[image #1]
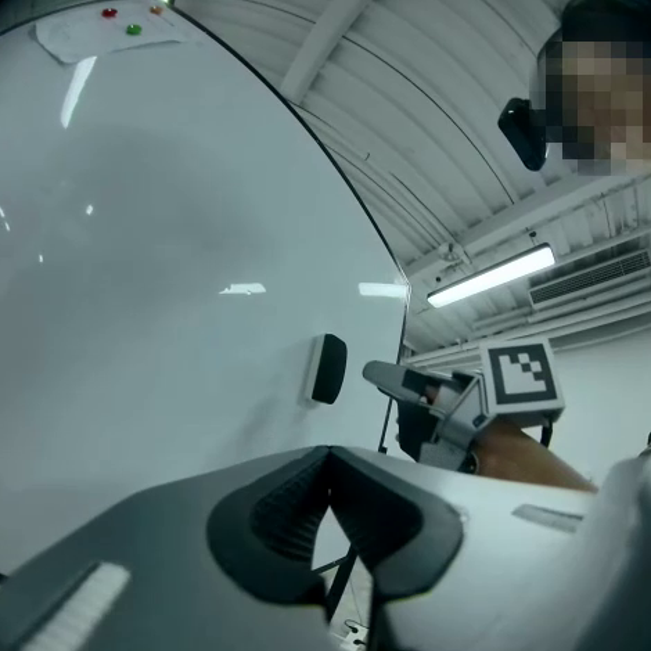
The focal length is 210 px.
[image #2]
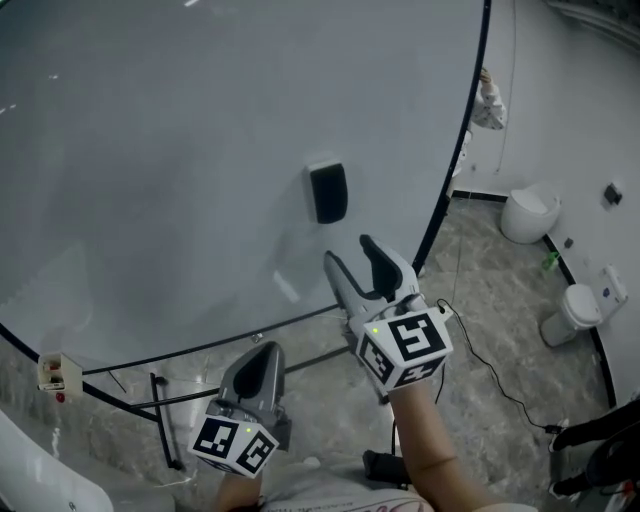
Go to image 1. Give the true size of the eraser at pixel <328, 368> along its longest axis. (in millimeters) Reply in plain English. Somewhere around 110 millimetres.
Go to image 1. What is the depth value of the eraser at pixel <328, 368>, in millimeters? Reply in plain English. 335 millimetres or so.
